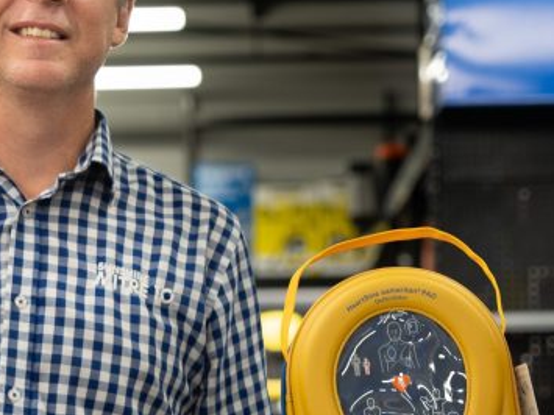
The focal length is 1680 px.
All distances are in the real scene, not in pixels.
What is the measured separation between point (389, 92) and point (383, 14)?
1.83 meters

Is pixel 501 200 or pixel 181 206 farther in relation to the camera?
pixel 501 200

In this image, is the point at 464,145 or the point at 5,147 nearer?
the point at 5,147

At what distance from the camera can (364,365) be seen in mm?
2053

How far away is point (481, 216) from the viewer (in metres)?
6.58

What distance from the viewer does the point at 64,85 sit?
1.97 m

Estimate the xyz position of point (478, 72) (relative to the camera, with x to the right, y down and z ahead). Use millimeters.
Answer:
(774, -519, 6450)

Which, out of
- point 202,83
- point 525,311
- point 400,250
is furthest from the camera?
point 202,83

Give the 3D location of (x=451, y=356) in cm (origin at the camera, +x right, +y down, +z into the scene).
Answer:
(21, 18, 206)

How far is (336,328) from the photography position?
80.8 inches

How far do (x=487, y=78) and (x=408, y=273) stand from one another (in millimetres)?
4443

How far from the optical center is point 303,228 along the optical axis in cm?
1149

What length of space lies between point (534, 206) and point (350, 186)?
5.31 meters

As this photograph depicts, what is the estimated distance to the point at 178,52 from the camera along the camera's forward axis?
1213cm

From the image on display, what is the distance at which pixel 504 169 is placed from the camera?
21.7ft

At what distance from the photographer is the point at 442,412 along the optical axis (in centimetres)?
203

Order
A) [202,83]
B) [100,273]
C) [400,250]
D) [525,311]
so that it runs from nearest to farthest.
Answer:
[100,273] < [525,311] < [400,250] < [202,83]

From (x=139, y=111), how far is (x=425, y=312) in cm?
1196

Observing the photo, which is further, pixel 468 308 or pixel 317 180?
pixel 317 180

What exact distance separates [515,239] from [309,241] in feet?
16.2

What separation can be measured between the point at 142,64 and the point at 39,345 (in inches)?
404

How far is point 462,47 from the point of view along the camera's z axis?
6461 mm

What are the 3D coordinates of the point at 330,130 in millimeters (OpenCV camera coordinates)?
(437, -635, 13841)
